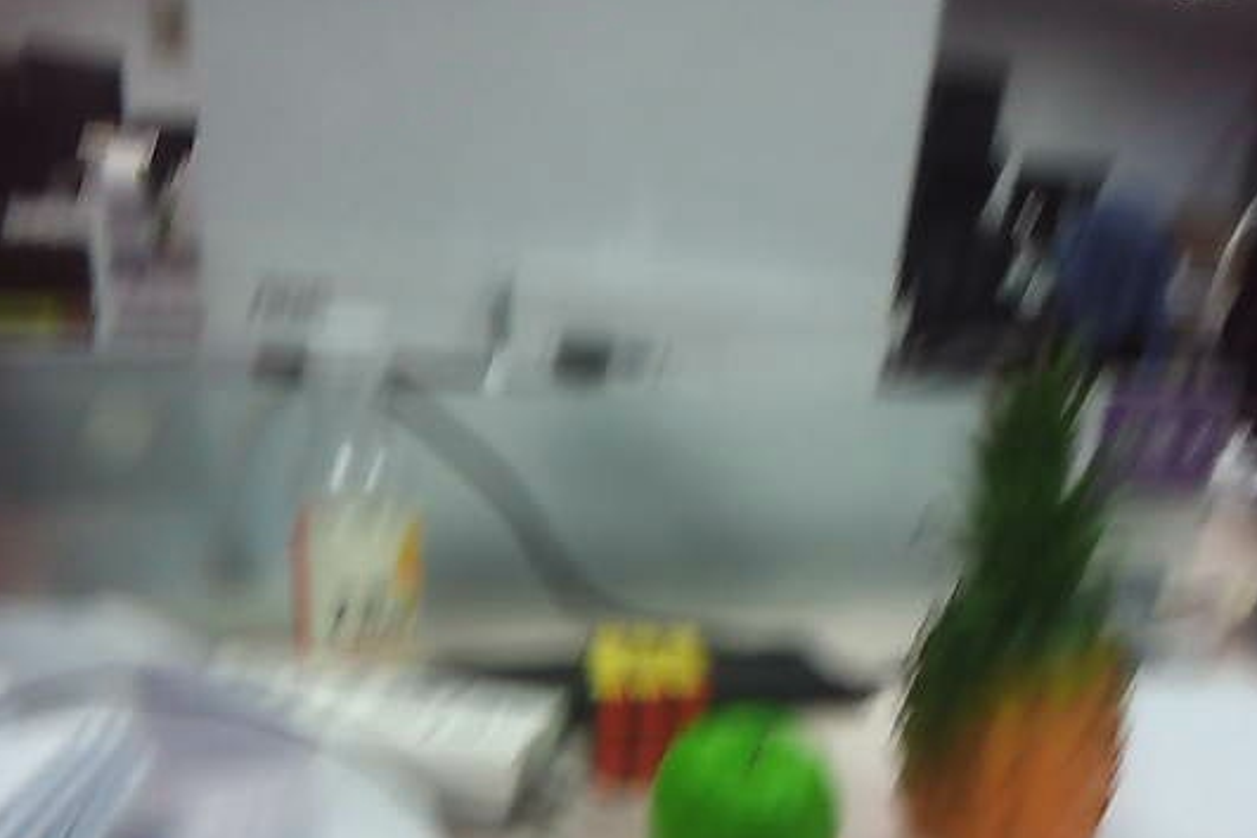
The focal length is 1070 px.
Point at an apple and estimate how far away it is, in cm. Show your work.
Location: (744, 798)
Edge pixels: (652, 815), (834, 815)
Apparent span = 834 - 652 = 182 px
Real span ~ 7.3 cm
Depth = focal length * real span / apparent span = 1070 * 7.3 / 182 = 42.9 cm
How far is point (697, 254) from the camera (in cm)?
82.6
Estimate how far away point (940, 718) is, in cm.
46.8
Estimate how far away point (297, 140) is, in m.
0.775
